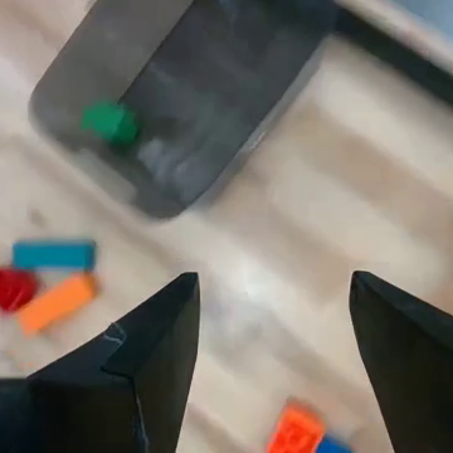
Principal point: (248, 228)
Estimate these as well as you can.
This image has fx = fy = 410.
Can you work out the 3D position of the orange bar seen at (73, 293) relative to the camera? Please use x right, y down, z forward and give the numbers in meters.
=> (-0.148, 0.059, 0.349)
